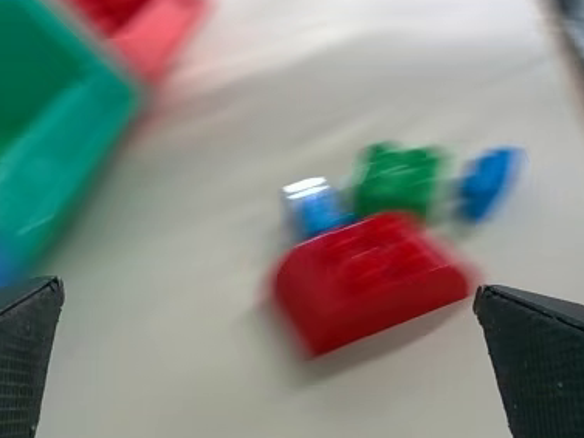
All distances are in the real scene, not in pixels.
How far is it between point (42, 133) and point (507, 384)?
0.619ft

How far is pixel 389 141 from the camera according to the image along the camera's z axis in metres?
0.309

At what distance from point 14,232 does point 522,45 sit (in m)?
0.321

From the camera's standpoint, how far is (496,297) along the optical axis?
98 mm

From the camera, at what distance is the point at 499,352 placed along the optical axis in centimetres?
9.7

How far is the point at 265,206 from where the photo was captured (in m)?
0.274

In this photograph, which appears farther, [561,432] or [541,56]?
[541,56]

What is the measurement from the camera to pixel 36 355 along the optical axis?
8.4cm

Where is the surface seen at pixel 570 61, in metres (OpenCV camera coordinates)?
(0.158, -0.090, 0.372)

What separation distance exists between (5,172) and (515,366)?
0.173 metres

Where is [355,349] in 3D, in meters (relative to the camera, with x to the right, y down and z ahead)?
(0.021, 0.045, 0.209)

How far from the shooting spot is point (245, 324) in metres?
0.221

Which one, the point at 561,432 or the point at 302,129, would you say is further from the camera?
the point at 302,129

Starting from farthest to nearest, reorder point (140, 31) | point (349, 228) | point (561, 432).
point (140, 31)
point (349, 228)
point (561, 432)

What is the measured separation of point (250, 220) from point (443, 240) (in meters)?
0.081

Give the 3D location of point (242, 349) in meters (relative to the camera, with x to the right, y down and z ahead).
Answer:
(-0.018, 0.046, 0.212)

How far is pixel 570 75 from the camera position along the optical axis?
358 millimetres

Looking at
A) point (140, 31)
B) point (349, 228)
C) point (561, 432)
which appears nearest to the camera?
point (561, 432)

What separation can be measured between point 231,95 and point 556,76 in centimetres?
18.1

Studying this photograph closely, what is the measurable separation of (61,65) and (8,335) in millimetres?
227

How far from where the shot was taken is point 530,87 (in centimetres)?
34.8

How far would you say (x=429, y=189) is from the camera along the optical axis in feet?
0.797
